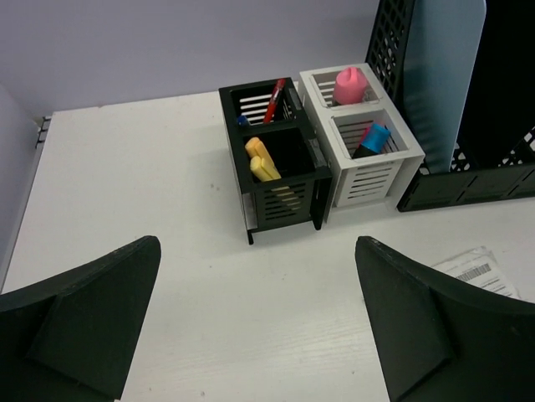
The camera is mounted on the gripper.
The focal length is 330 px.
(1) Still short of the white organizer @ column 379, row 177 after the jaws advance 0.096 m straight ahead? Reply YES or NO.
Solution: YES.
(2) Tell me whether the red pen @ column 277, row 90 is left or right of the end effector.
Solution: Looks like right.
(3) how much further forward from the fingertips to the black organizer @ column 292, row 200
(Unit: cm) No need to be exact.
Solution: About 19 cm.
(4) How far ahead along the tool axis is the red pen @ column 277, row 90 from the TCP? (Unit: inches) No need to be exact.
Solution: About 13 in along the axis.
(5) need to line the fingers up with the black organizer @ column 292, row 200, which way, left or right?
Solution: Right!
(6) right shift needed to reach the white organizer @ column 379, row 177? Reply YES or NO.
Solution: YES.
